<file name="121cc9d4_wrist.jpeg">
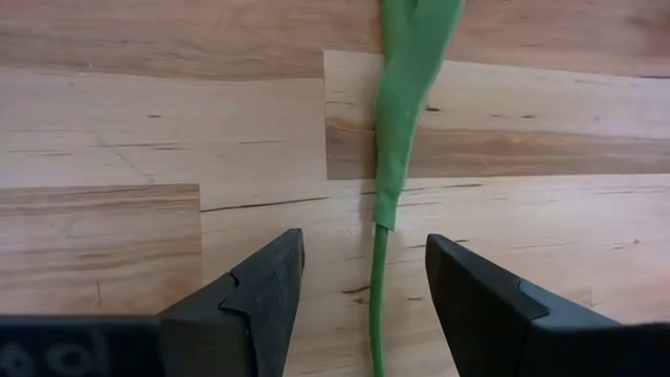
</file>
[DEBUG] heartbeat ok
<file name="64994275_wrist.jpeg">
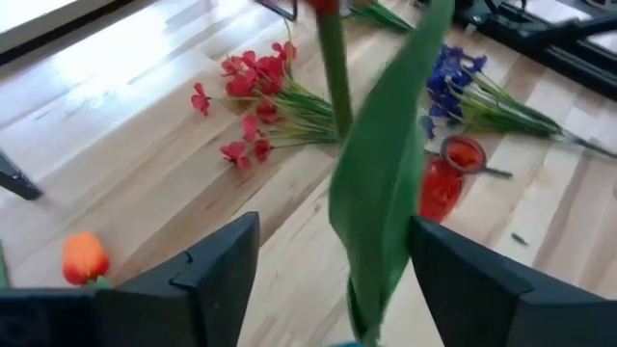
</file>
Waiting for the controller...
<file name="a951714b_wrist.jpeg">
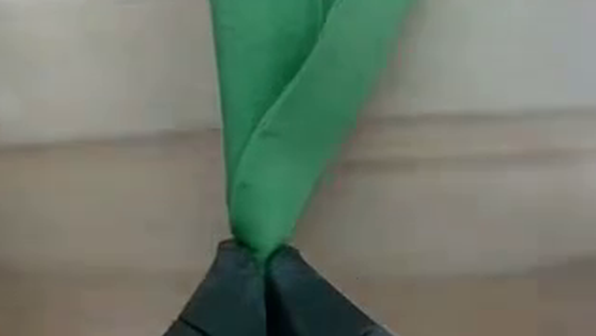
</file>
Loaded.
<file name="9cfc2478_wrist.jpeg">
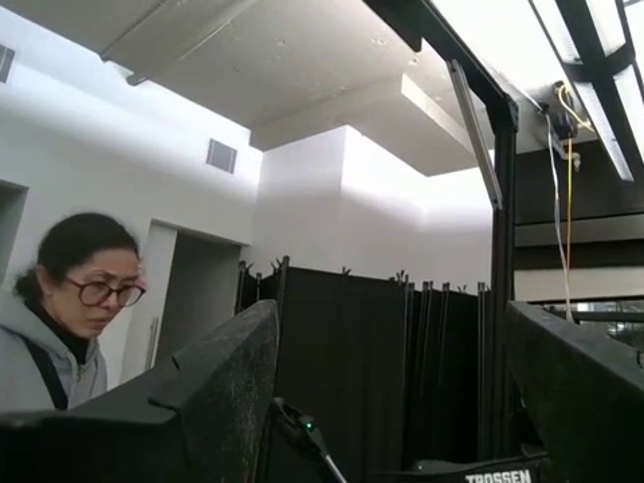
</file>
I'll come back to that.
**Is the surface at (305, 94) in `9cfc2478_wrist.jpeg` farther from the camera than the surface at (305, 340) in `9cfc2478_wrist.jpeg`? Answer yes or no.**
Yes

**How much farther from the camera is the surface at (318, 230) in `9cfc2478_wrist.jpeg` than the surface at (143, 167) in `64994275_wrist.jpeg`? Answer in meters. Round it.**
2.92 metres

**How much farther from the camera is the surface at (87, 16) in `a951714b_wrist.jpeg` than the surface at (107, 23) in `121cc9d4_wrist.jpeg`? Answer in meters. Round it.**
0.04 metres

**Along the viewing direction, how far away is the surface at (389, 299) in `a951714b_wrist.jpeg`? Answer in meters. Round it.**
0.13 metres

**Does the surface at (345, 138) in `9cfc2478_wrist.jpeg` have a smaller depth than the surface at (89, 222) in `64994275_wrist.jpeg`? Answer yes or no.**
No

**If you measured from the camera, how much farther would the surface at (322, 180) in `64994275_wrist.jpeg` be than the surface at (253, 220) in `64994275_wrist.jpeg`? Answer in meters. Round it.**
0.25 metres

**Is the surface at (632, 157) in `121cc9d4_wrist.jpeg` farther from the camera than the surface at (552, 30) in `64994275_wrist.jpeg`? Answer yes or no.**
No

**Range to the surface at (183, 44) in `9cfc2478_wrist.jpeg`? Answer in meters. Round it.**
3.02 metres

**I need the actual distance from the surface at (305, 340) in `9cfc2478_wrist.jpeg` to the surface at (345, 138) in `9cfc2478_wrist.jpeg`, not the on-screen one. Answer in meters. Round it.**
1.63 metres

